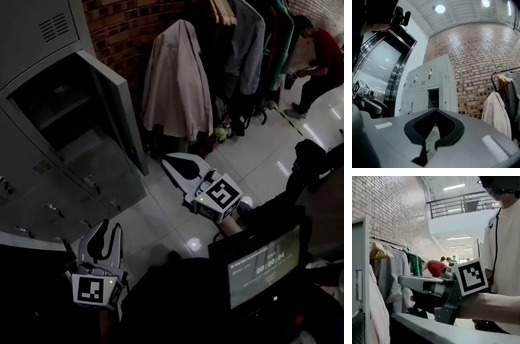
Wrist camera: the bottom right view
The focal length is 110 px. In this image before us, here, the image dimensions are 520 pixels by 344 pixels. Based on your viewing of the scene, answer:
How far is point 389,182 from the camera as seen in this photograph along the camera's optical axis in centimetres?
164.6

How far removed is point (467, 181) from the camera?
4.332 metres

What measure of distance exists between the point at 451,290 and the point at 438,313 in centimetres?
6.0

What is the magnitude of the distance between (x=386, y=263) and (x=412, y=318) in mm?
1034

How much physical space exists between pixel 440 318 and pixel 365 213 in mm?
1296

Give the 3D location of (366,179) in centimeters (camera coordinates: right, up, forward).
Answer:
(-76.3, 104.9, 108.7)

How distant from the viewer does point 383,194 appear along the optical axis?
145.5 cm

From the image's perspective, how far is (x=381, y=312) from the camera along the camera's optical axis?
74.0 cm

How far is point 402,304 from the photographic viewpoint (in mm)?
1062

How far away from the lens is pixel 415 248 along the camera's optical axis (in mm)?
2498

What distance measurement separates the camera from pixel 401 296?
3.458 ft

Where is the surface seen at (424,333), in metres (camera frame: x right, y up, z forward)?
(-0.004, -0.046, 0.068)

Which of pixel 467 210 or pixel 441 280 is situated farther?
pixel 467 210

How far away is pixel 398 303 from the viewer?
1.037m

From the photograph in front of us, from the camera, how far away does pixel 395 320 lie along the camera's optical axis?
84 mm

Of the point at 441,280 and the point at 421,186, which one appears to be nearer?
the point at 441,280

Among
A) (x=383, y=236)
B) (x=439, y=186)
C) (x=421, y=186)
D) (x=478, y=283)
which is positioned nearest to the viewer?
(x=478, y=283)

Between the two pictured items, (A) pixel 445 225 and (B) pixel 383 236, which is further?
(A) pixel 445 225

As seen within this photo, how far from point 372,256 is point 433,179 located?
4514 millimetres

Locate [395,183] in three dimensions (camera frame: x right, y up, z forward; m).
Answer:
(-0.631, 1.483, 1.894)

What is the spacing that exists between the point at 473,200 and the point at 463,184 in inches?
37.87

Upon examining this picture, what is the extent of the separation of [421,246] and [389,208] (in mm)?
1447

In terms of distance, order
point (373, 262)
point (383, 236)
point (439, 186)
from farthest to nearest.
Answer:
point (439, 186) > point (383, 236) > point (373, 262)
